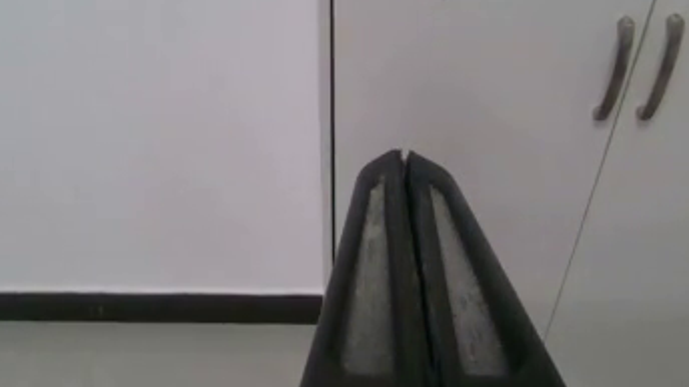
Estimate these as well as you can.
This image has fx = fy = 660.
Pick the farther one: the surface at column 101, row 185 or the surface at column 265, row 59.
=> surface at column 101, row 185
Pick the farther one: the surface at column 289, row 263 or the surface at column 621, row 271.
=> surface at column 289, row 263
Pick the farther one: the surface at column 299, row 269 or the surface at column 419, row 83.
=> surface at column 299, row 269
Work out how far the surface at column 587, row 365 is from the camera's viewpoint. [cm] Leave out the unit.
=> 81.8
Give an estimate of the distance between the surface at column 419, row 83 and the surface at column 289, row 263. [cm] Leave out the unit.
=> 61.6
